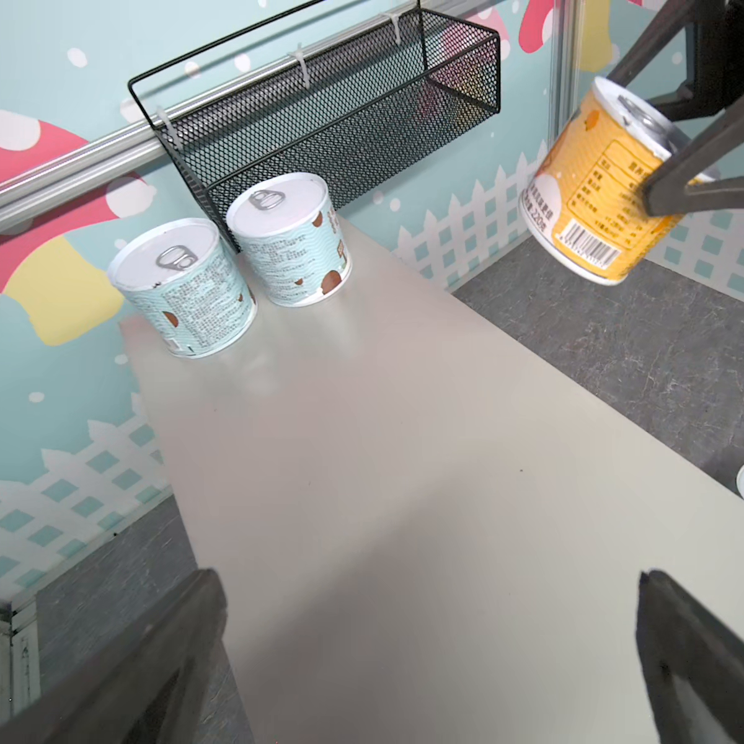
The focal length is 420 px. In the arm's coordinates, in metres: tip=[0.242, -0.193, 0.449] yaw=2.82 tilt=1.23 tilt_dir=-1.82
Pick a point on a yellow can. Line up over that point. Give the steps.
Yellow can: pixel (588, 221)
Spot straight below the gripper: (466, 672)
Gap right in the picture ≈ 0.078 m
Gap up in the picture ≈ 0.152 m
Picture right, in the arm's axes = (cos(yaw), sin(yaw)) = (cos(2.82), sin(2.82)) = (-0.949, 0.316)
Picture up, in the arm's axes = (-sin(yaw), cos(yaw)) = (-0.316, -0.949)
Move = gap right · picture right + gap up · picture up = 0.078 · (-0.949, 0.316) + 0.152 · (-0.316, -0.949) = (-0.122, -0.120) m
Target = tip + move = (0.242, -0.193) + (-0.122, -0.120) = (0.120, -0.313) m
Distance to move = √((-0.122)² + (-0.120)²) = 0.171 m
Lined up already (within 0.02 m)? 0.171 ≥ 0.02, so no
